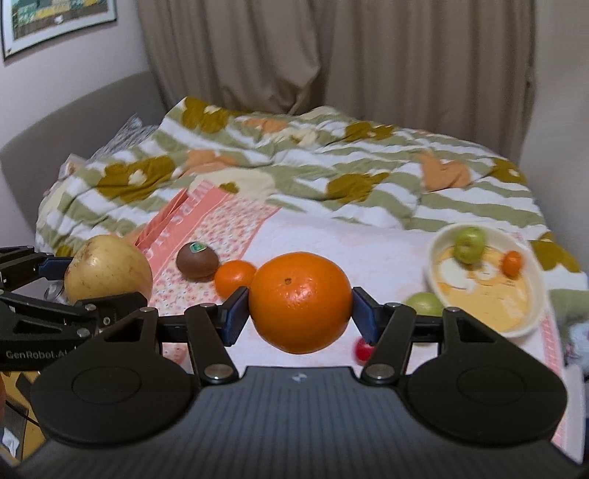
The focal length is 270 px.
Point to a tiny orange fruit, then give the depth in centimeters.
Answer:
[512,264], 30.7 centimeters

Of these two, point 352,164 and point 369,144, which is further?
point 369,144

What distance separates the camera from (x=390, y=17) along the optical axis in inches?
38.75

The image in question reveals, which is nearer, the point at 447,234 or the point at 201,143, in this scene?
the point at 447,234

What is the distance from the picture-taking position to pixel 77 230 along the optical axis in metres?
0.752

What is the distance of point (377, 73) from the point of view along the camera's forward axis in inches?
47.69

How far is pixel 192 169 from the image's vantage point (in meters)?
0.946

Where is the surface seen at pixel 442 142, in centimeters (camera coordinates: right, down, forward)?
(66.7, -38.6, 110.5)

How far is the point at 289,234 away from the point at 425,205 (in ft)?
1.794

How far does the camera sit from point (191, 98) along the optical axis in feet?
3.708

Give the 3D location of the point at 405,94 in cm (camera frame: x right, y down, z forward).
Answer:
(55.6, -68.2, 123.1)

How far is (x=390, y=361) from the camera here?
0.061 metres

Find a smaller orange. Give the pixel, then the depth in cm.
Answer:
(234, 278), 31.7 cm

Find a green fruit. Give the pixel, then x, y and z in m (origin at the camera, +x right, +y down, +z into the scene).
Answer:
[469,244], at (0.236, 0.025, 0.327)

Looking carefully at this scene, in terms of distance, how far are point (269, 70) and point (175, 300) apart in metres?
1.293

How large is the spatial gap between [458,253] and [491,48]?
1281mm

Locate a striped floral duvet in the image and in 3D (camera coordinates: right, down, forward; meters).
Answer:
(331, 177), at (0.110, -0.160, 0.878)

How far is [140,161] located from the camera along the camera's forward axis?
972 mm

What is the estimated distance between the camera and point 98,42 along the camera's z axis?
950 mm

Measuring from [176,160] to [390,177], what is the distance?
0.789 m

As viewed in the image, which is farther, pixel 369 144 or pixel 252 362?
pixel 369 144

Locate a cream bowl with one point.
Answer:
(530, 320)

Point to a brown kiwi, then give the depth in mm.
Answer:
[196, 261], 352 mm
